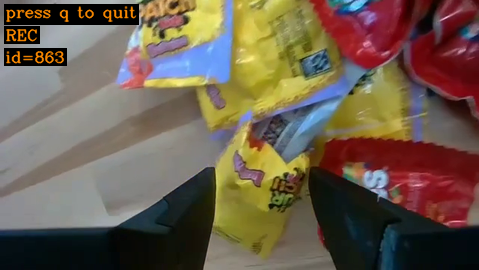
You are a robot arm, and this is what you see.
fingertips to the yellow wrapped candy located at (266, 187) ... 0.5 cm.
